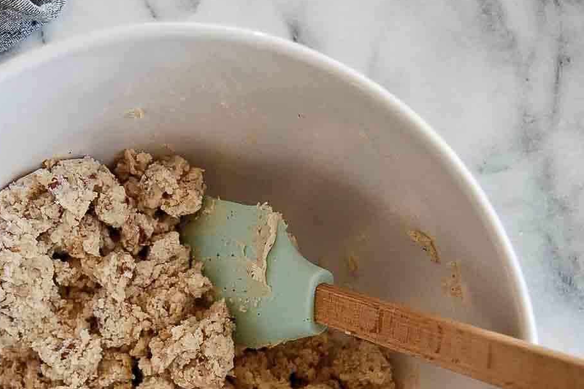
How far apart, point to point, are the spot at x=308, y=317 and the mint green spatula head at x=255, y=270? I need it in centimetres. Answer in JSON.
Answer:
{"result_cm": 2.6}
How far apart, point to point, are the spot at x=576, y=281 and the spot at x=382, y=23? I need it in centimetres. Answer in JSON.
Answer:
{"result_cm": 12.8}
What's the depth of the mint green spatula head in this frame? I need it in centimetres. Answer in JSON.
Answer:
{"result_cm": 50.5}
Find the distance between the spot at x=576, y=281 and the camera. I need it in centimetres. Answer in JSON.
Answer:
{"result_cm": 56.4}
